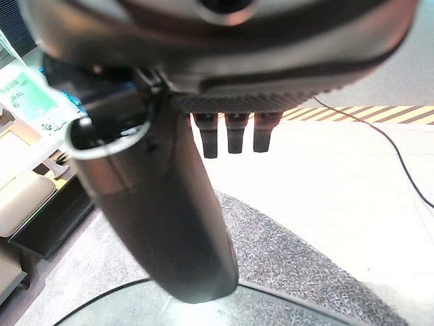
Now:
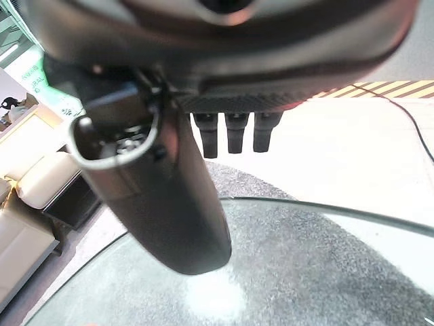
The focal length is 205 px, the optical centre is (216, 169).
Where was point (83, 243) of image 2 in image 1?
[54, 274]
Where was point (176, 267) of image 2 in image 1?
on the gripper
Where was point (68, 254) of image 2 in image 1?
[37, 287]
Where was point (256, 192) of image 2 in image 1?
[242, 218]
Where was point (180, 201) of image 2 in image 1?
on the gripper
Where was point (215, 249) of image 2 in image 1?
on the gripper
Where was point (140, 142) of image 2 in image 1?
moved
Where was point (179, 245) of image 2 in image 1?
on the gripper
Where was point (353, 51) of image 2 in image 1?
on the gripper
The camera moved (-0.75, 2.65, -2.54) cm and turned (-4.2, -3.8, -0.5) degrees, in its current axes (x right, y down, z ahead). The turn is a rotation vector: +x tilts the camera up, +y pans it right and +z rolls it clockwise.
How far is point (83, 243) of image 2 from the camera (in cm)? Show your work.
Match in image 1: (54, 274)
Lens distortion: small
Without the rotation = (54, 274) rotated by (4.2, 3.8, 0.5) degrees = (79, 250)
Shift in y = 250 - 243 = 7 px, too small to triangulate
Estimated depth ≈ 98.6 cm
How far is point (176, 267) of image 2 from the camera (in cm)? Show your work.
Match in image 1: it moves with the camera, so can't triangulate
Estimated depth ≈ 7.4 cm
